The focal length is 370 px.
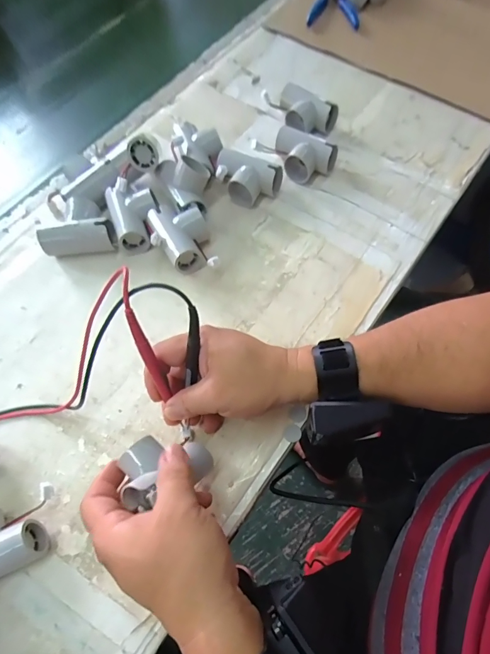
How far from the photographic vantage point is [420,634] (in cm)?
21.3

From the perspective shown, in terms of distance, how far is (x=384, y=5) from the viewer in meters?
0.67

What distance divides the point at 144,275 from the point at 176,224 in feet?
0.22

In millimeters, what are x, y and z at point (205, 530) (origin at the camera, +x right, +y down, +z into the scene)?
(-26, 139, 233)

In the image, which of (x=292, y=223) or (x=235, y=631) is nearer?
(x=235, y=631)

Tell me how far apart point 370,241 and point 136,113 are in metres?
0.38

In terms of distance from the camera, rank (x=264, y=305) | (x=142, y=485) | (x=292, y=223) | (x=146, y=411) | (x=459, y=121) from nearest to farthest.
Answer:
(x=142, y=485) < (x=146, y=411) < (x=264, y=305) < (x=292, y=223) < (x=459, y=121)

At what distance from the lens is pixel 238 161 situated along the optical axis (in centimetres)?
51.0

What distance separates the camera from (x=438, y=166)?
1.656 feet

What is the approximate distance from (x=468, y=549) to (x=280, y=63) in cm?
68.1

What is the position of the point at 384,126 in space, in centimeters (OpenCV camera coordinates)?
(20.1, -26.4, 55.1)

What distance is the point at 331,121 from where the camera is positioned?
55.2 cm

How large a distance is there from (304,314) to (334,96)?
0.35m

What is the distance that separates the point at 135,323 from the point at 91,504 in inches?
5.38

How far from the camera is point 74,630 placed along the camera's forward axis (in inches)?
11.12

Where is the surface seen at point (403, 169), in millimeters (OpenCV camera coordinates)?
(214, -197, 509)

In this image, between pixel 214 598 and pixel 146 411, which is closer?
pixel 214 598

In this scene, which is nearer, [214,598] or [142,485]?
[214,598]

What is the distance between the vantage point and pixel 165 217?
0.46 m

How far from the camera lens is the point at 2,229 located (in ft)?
1.73

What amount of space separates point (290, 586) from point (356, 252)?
36.4cm

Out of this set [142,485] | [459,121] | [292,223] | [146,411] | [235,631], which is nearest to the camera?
[235,631]

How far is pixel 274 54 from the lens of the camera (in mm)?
645
